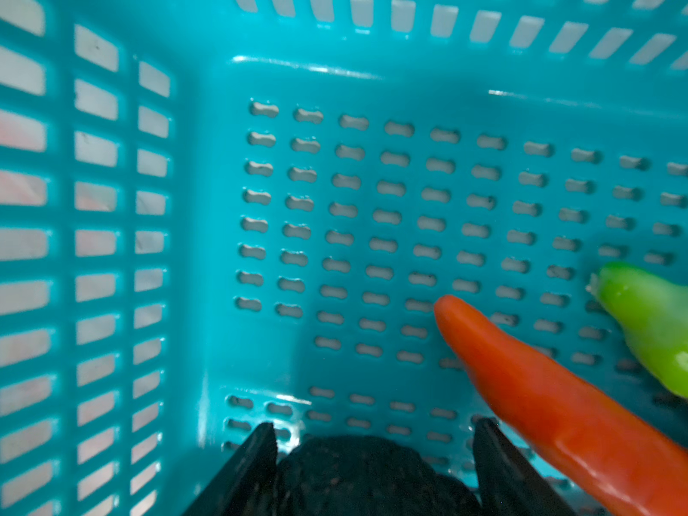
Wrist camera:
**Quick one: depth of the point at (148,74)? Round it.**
0.09 m.

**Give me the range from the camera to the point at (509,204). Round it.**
0.09 m.

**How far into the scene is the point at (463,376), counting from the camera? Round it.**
0.10 m.

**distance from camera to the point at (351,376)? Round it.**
0.11 m.

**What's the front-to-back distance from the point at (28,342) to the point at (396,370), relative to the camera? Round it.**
0.03 m.

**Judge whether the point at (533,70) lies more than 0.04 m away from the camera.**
Yes.

